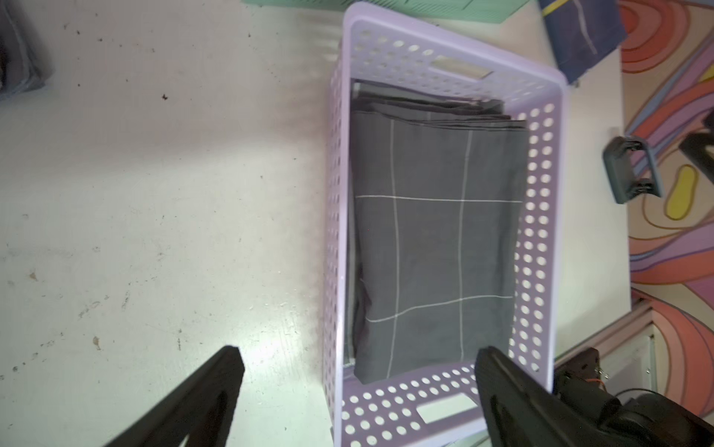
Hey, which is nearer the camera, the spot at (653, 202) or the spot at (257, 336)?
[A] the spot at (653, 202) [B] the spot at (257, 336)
B
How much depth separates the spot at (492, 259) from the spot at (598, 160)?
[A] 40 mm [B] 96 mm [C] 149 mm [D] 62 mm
C
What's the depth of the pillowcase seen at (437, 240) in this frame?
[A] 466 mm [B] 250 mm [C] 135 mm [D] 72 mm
B
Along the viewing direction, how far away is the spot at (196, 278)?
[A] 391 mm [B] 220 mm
B
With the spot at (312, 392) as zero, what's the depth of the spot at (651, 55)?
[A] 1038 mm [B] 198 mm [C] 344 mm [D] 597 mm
B
